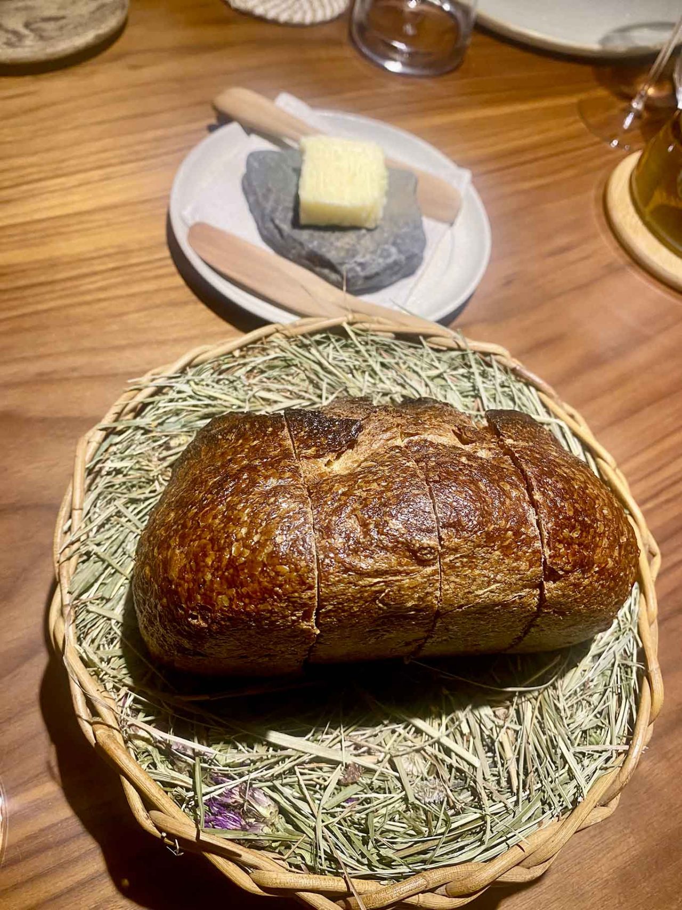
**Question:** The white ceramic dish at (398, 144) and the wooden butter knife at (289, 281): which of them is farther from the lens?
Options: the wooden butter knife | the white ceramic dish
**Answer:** the white ceramic dish

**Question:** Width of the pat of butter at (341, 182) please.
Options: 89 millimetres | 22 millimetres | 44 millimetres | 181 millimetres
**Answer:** 44 millimetres

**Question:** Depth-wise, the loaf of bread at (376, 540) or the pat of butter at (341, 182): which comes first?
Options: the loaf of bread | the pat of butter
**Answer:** the loaf of bread

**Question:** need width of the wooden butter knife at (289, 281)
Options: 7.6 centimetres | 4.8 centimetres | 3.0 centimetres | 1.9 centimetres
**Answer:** 1.9 centimetres

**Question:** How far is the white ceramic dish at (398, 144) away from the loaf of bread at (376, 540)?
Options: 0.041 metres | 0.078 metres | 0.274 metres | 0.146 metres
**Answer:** 0.274 metres

